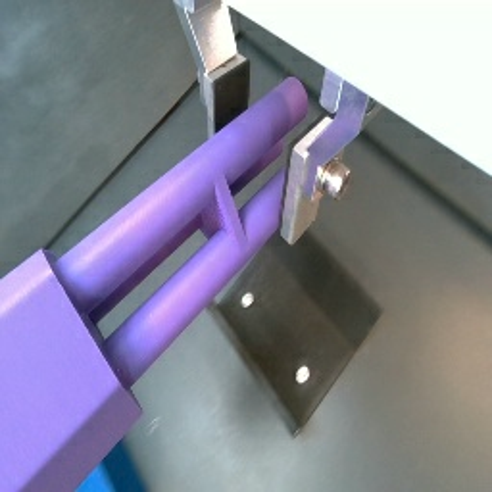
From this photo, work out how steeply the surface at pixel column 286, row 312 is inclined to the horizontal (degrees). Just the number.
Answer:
0
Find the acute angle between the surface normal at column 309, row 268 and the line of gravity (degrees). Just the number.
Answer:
50
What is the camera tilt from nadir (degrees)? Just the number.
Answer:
26
